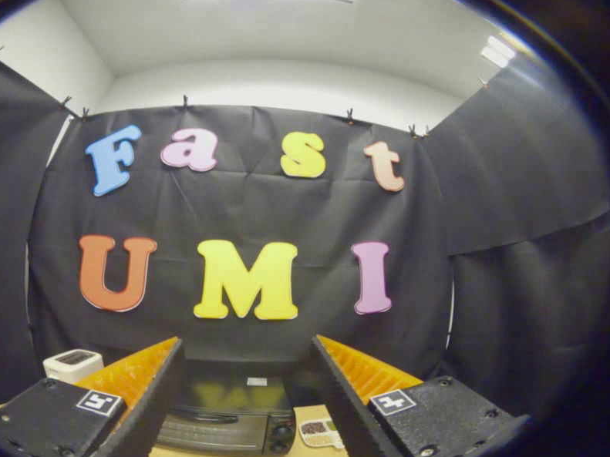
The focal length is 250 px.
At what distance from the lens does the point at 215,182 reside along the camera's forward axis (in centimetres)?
85.8

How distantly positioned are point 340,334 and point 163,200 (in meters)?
0.838

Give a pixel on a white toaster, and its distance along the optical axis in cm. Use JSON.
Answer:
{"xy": [73, 364], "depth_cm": 34.6}

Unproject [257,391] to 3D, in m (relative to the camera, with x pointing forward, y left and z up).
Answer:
(0.460, 0.087, -0.442)

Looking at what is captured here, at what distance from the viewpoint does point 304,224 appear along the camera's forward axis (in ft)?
2.956

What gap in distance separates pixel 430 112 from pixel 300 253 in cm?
200.3

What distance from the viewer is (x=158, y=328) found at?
0.637 m

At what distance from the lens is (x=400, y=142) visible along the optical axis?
113.1 centimetres

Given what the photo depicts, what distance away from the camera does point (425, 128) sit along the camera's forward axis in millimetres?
1156

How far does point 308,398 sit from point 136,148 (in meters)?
1.327

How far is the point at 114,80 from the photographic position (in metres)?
1.385

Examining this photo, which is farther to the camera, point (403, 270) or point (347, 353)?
point (403, 270)

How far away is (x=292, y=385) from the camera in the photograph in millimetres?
687

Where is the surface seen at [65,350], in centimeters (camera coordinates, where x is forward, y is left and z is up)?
(47.2, 86.9, -53.2)

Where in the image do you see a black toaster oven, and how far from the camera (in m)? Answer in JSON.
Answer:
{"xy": [229, 418], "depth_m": 0.309}

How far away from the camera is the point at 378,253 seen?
909mm

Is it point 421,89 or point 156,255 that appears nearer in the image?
point 156,255

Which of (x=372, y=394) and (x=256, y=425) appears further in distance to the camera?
(x=256, y=425)

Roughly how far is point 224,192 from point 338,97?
132.9cm
